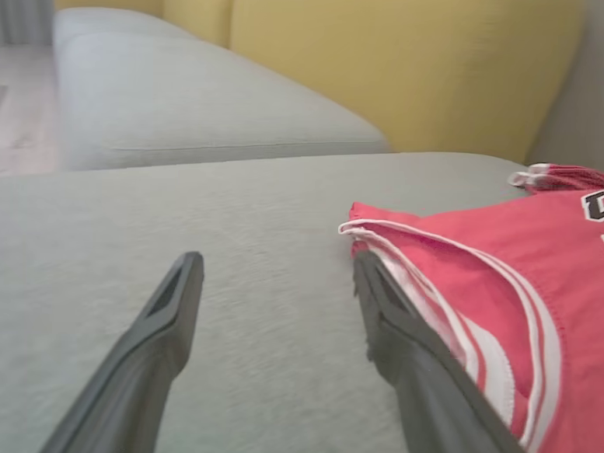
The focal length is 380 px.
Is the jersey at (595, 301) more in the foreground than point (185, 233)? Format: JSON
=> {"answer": true}
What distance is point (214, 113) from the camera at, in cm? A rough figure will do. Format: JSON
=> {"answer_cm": 60}
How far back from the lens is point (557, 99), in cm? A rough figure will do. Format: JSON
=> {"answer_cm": 82}
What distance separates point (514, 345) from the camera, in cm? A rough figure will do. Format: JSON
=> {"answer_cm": 18}
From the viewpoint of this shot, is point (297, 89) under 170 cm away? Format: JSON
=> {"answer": true}
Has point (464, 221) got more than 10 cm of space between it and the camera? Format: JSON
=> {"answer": true}
